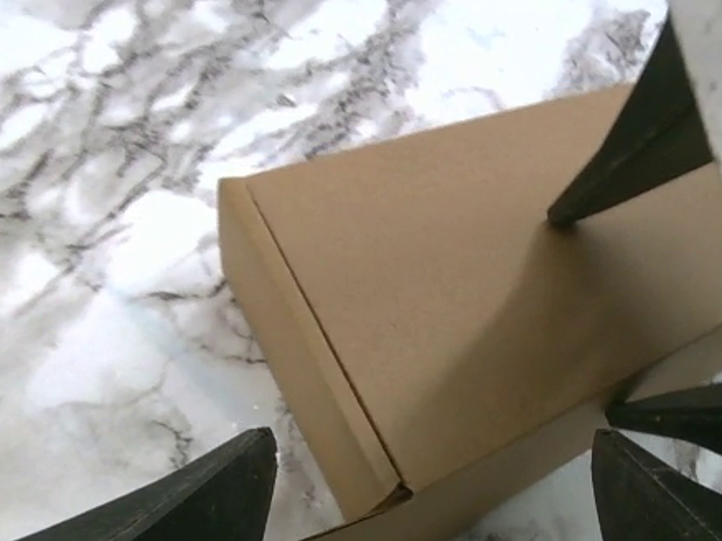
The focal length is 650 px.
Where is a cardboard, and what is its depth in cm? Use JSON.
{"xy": [449, 340], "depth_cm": 16.5}
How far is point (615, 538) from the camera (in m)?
0.131
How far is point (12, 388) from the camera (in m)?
0.176
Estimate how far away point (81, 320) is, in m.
0.188
